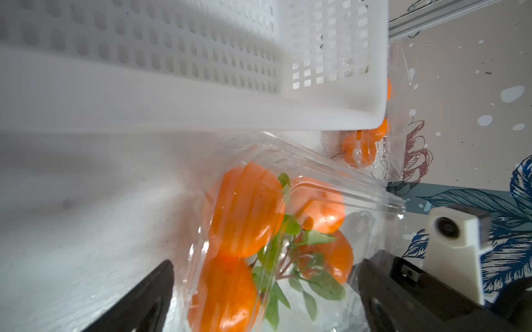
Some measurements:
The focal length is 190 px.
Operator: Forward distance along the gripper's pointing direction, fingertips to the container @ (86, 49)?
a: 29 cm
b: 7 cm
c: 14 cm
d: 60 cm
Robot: b
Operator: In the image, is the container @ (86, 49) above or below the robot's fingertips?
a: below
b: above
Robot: b
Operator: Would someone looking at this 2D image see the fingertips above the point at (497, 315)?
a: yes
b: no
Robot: a
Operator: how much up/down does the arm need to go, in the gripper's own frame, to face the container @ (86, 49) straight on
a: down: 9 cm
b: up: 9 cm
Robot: b
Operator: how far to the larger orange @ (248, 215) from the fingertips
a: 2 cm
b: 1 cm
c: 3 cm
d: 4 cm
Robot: d
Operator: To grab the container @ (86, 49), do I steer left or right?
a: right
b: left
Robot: b
